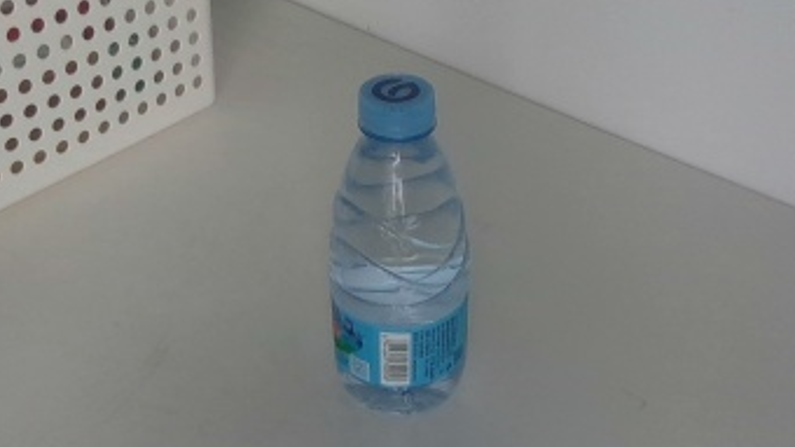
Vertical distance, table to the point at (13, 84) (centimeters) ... 8
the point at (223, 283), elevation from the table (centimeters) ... 0
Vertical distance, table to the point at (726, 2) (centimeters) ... 11
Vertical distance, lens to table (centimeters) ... 37
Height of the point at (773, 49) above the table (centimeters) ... 9
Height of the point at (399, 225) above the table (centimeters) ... 11
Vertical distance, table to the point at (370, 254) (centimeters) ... 10
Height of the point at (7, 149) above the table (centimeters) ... 4
